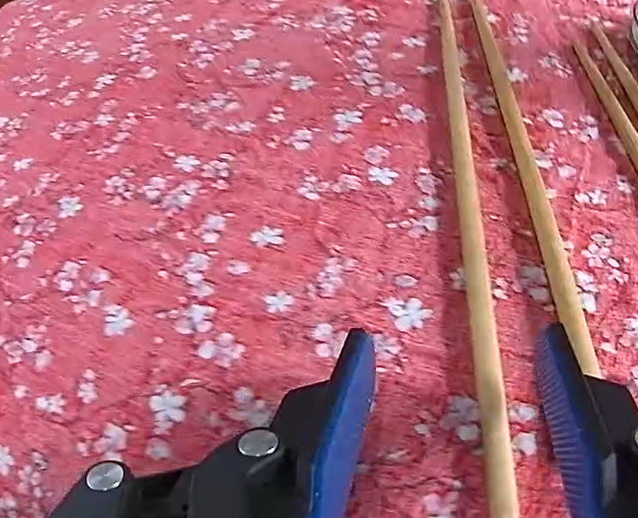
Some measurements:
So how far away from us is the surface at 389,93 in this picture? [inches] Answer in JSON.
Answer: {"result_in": 8.6}
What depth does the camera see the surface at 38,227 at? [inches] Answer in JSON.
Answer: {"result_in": 7.8}
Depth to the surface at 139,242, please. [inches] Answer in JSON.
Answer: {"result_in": 7.3}
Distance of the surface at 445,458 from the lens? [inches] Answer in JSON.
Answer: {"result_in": 4.9}
